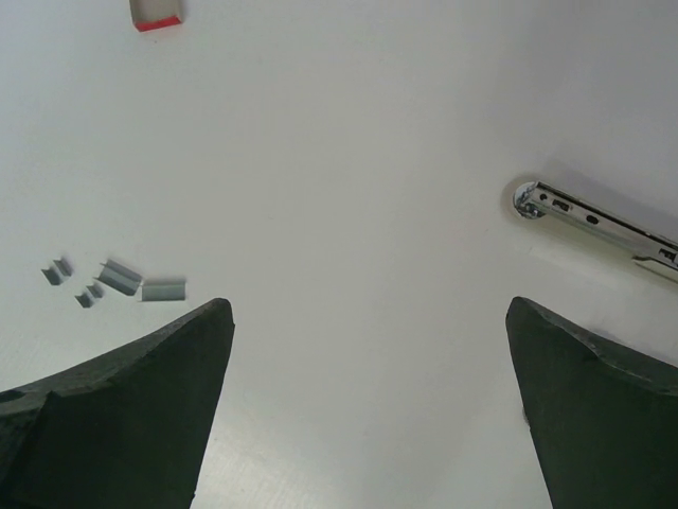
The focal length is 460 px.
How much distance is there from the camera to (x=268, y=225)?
364mm

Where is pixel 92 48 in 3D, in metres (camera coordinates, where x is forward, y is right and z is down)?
(0.400, -0.208, -0.175)

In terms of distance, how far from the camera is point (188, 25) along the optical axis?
1.279 feet

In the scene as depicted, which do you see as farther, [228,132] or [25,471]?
[228,132]

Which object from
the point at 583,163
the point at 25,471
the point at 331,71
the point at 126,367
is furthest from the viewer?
the point at 331,71

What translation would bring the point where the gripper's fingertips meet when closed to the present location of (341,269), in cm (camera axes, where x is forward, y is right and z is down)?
(20.3, -0.7, -0.5)

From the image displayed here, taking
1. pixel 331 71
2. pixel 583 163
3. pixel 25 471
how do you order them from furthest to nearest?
pixel 331 71
pixel 583 163
pixel 25 471

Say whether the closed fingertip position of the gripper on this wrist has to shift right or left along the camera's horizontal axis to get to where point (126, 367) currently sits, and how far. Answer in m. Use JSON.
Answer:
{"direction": "left", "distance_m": 0.051}

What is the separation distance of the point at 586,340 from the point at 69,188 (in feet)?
1.341

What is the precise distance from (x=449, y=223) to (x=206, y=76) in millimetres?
233

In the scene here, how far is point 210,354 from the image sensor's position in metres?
0.129

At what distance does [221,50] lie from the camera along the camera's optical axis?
0.384m

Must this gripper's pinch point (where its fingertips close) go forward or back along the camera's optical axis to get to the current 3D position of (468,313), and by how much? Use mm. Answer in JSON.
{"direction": "forward", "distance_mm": 186}

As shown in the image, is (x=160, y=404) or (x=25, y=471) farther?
(x=160, y=404)

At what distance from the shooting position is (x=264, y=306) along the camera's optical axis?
35.8 cm

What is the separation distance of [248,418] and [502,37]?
0.356 meters

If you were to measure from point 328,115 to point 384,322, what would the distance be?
0.170 meters

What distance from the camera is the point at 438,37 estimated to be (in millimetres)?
358

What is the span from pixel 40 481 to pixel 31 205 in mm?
397

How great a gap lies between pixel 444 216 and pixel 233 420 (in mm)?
223

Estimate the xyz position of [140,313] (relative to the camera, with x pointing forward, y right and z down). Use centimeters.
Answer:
(37.1, -15.6, 4.6)

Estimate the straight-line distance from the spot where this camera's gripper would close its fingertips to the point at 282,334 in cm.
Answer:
21.6

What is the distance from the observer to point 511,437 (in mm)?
322

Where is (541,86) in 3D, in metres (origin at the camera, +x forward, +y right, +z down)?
(0.342, 0.158, -0.131)

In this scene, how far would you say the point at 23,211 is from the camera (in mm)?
394

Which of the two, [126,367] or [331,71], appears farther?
[331,71]

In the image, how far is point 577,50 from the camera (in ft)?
1.116
